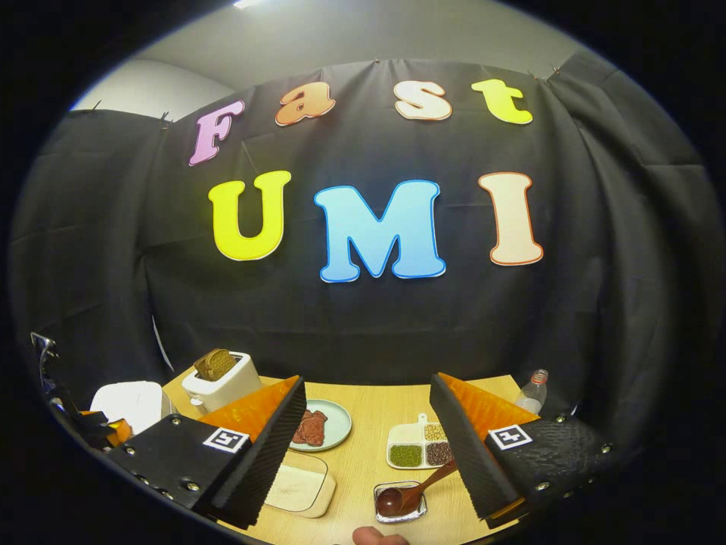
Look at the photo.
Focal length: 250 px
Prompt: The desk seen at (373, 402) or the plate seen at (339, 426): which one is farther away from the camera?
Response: the desk

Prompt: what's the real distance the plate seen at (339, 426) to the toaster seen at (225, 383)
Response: 0.301 m

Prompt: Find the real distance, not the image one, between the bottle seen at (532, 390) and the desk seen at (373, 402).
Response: 0.421 m

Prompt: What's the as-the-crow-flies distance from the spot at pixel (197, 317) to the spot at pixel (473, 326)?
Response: 0.949 m

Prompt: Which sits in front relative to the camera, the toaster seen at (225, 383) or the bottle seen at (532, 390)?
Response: the bottle

